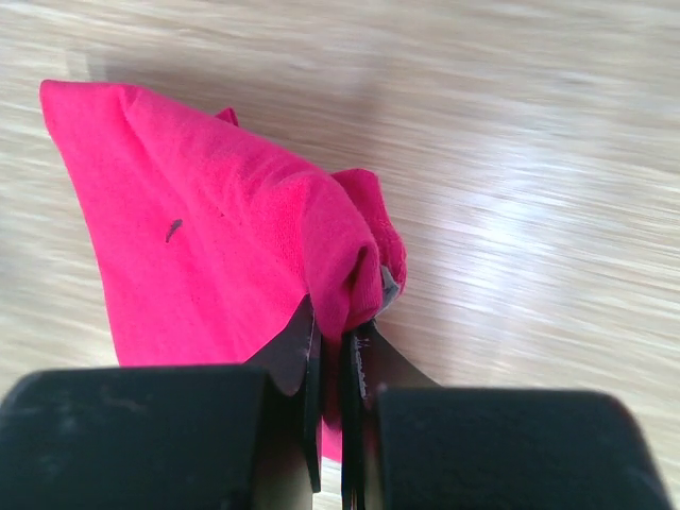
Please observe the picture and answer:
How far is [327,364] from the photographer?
0.344 ft

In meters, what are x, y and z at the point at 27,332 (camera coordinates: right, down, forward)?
(-0.242, 0.060, 0.317)

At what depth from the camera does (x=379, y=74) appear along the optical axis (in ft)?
0.642

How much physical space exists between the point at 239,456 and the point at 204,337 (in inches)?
7.82

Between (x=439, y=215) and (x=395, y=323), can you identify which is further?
(x=395, y=323)

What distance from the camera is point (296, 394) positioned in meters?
0.066

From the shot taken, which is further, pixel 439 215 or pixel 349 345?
pixel 439 215

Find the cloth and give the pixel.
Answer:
(244, 244)

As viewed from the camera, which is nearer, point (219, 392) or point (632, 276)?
point (219, 392)

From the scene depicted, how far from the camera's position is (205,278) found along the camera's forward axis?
204mm

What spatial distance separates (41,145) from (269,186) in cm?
19.1

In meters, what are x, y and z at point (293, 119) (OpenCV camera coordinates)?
(-0.024, -0.069, 0.212)

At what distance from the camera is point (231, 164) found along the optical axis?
153 millimetres

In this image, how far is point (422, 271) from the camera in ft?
0.774

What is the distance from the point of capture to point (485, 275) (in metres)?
0.231

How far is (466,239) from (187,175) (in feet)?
0.469

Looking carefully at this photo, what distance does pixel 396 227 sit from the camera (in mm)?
228

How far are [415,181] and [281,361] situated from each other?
0.151 metres
